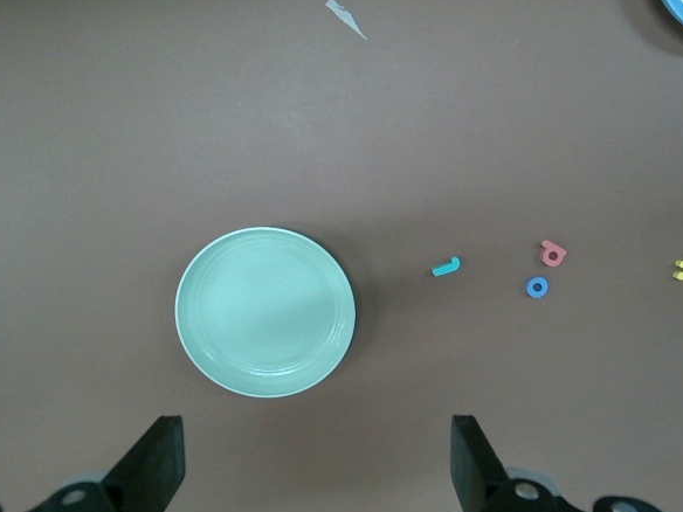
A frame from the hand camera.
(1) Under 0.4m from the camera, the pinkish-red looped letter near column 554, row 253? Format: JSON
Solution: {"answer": false}
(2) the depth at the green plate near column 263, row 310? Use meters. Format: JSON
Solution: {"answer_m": 0.522}
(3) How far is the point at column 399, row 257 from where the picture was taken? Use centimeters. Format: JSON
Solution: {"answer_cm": 52.0}
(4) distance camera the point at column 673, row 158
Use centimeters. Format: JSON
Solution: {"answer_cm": 50.8}
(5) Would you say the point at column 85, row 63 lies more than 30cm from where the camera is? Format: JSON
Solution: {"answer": true}
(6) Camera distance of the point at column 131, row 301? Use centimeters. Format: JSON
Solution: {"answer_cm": 51.7}
